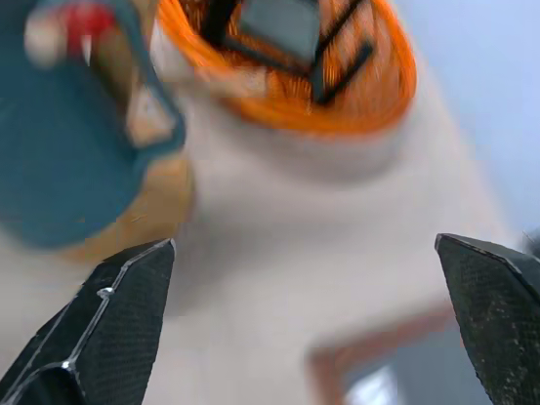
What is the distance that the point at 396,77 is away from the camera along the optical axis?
0.350 m

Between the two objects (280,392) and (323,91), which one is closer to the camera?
(280,392)

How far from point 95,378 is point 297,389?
20.6cm

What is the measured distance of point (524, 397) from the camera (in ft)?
0.219

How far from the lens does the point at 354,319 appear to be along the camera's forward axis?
276mm

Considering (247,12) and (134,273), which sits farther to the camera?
(247,12)

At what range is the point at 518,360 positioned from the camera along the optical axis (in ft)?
0.225

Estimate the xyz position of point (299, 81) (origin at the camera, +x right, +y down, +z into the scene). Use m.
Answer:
(0.025, -0.105, 0.335)

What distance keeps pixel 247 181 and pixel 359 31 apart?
0.186 metres

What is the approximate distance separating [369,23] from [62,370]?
38.1 centimetres

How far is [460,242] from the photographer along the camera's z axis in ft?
0.301

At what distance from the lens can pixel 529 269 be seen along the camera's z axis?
71mm

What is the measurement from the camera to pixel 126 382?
7.0 centimetres

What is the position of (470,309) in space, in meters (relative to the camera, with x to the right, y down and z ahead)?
(0.045, 0.024, 0.086)

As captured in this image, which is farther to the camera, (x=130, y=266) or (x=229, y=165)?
(x=229, y=165)

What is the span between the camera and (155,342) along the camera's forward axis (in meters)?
0.087
